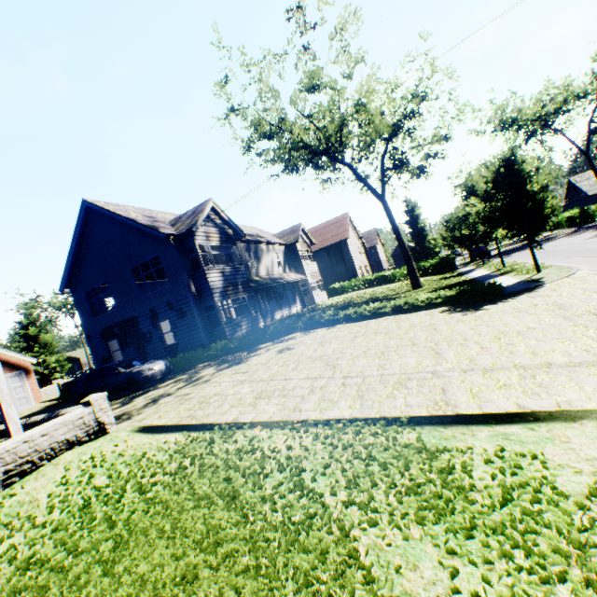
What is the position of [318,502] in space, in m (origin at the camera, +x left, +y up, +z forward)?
(-0.24, -2.45, 3.58)

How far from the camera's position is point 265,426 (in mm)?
5895

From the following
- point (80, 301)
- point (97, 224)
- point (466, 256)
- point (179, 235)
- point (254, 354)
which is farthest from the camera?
point (466, 256)

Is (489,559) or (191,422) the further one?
(191,422)

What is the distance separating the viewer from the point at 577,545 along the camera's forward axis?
2420 millimetres

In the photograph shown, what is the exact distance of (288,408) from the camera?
6.24 meters

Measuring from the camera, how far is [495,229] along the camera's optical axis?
613 inches

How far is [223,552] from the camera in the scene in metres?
3.20

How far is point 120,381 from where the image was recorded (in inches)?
542

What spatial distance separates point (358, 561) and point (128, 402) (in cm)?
1144

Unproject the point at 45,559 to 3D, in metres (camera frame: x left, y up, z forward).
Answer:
(3.16, -3.26, 3.73)

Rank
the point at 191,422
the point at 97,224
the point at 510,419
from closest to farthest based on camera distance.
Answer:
the point at 510,419 < the point at 191,422 < the point at 97,224

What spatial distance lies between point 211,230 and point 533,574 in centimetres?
1900

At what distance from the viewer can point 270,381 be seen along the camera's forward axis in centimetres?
837

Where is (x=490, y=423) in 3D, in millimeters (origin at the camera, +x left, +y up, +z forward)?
(-2769, -1813, 4312)

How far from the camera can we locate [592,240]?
2064 cm

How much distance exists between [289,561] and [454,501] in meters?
1.79

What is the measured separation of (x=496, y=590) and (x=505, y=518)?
74 cm

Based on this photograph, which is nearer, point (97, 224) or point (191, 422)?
point (191, 422)

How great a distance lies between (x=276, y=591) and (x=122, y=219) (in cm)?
1942

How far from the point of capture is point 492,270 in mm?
21562

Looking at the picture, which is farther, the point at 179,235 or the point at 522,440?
the point at 179,235

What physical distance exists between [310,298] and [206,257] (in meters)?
14.9
